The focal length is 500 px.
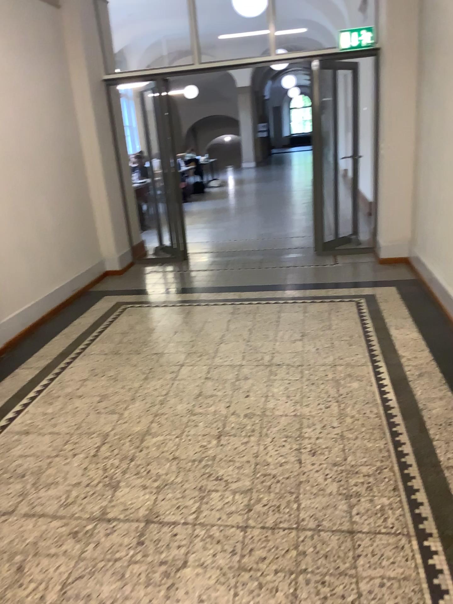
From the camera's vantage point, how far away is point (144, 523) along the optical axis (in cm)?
200

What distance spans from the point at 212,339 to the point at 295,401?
42.5 inches

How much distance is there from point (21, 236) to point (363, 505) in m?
3.41

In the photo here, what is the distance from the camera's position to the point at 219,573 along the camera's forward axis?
1748 millimetres

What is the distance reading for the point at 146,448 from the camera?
8.20 ft

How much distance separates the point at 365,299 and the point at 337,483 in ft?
7.82

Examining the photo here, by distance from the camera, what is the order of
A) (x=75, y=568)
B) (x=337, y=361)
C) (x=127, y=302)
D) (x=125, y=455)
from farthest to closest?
1. (x=127, y=302)
2. (x=337, y=361)
3. (x=125, y=455)
4. (x=75, y=568)

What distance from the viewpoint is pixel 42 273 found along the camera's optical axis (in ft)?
14.9

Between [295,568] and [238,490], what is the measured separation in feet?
1.52

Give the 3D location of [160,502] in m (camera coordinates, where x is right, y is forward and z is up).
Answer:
(-0.27, 2.11, -0.87)

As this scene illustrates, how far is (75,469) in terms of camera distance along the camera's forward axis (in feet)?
7.81

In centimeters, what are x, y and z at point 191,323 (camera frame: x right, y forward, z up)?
(-28, 411, -23)

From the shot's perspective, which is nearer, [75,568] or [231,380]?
[75,568]

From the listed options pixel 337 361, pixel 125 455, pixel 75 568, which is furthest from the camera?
pixel 337 361

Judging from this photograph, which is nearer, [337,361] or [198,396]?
[198,396]

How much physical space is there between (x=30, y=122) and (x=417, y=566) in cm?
437

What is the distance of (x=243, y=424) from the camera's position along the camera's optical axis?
2.63 meters

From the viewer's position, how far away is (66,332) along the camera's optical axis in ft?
13.6

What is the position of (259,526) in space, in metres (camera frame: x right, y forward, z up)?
(0.13, 1.94, -0.89)

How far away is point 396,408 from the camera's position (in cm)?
265

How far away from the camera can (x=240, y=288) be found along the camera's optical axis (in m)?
4.87

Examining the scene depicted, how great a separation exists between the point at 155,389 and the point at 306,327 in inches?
51.5

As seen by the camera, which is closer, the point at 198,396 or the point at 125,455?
the point at 125,455
